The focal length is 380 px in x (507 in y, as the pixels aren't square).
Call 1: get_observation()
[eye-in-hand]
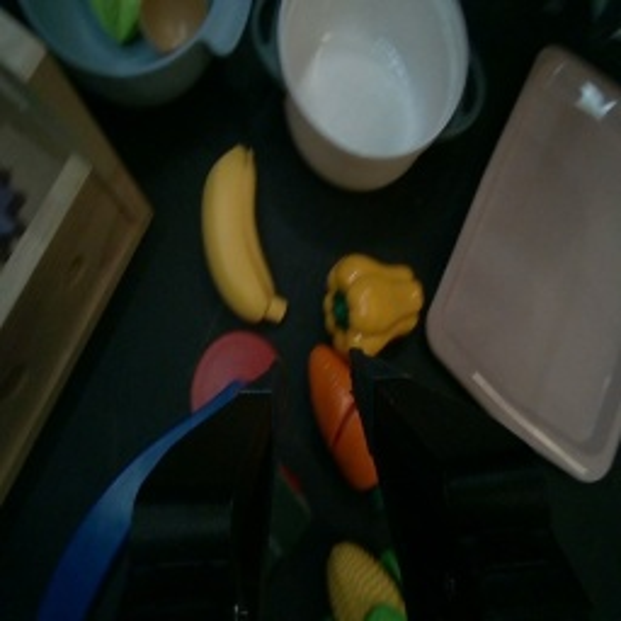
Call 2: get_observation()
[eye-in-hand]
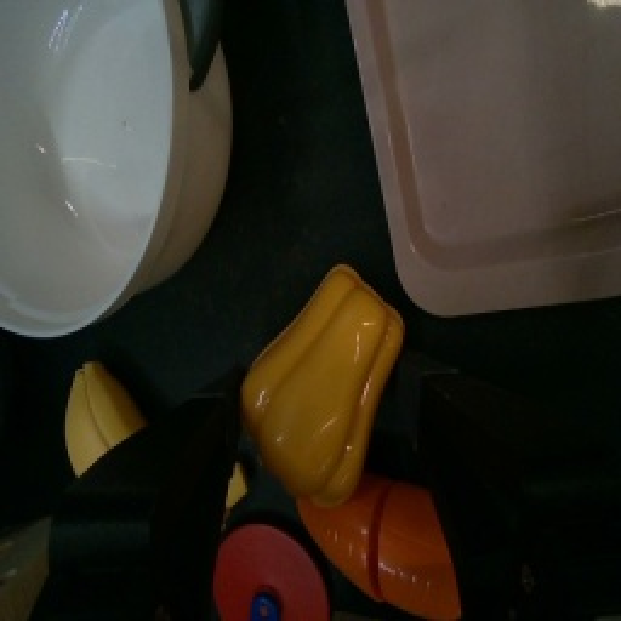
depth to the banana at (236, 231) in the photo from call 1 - 0.243m
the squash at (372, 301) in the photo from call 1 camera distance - 0.228m
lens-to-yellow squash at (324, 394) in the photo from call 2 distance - 0.133m
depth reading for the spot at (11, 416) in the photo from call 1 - 0.210m
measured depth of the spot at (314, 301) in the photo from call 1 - 0.269m
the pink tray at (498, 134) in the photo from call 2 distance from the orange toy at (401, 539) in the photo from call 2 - 0.119m
